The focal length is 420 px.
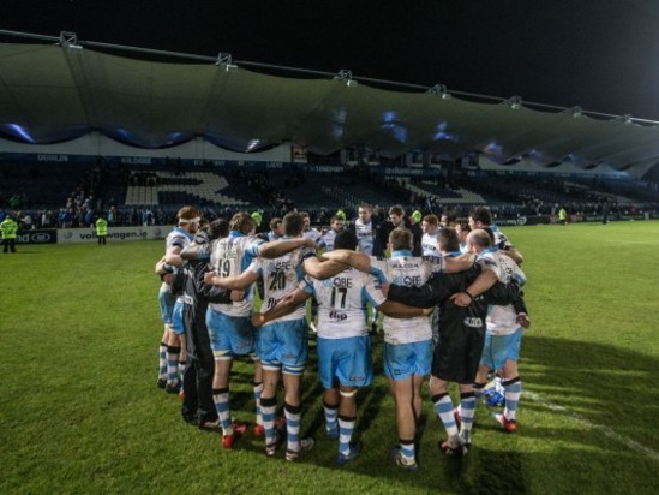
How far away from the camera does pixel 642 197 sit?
6007 centimetres

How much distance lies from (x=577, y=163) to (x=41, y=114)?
216ft

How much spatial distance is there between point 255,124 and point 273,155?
6490 millimetres

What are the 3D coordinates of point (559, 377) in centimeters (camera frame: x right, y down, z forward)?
(322, 182, 573)

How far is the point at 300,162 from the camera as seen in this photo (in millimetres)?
45587

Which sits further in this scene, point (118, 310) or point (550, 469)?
point (118, 310)

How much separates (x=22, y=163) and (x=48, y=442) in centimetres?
3913

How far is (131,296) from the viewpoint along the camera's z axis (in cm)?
1098

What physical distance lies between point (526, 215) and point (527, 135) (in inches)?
533

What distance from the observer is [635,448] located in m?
4.05

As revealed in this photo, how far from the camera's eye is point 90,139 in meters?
37.9

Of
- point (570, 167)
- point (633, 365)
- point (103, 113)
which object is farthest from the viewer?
point (570, 167)

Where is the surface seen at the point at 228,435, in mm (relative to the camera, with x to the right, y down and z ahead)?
(-1027, 1923, 4375)

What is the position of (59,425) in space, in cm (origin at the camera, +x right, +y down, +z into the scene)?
(-296, 196, 479)

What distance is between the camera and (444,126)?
4279 cm

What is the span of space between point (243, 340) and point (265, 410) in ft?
2.40

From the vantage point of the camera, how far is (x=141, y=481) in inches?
150

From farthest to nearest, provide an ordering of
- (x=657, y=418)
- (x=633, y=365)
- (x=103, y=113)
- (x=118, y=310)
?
(x=103, y=113)
(x=118, y=310)
(x=633, y=365)
(x=657, y=418)

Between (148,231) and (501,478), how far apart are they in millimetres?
26996

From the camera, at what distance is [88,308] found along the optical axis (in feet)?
32.4

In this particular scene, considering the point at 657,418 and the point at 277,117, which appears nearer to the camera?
the point at 657,418

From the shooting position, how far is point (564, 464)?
385cm
